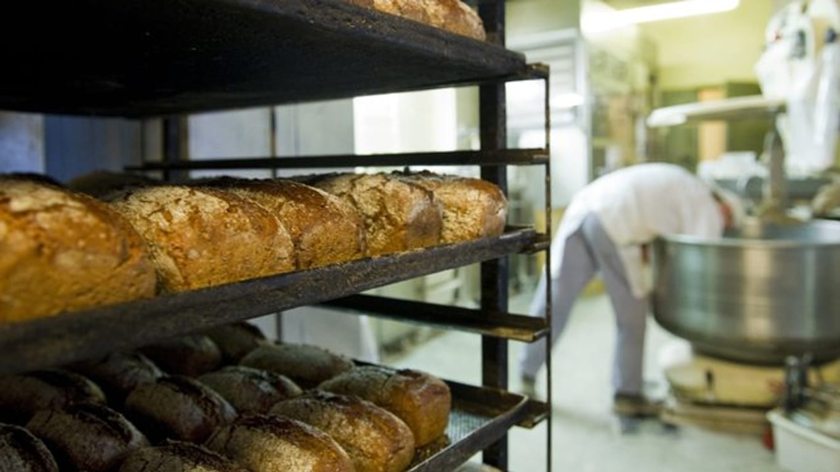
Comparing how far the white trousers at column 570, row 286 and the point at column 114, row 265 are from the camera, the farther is the white trousers at column 570, row 286.
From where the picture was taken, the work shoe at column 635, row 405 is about fifteen feet away.
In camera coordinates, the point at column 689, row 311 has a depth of thirteen feet.
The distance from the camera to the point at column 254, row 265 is six feet.
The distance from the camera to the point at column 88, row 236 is five feet.
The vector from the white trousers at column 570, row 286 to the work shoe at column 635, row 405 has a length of two feet.
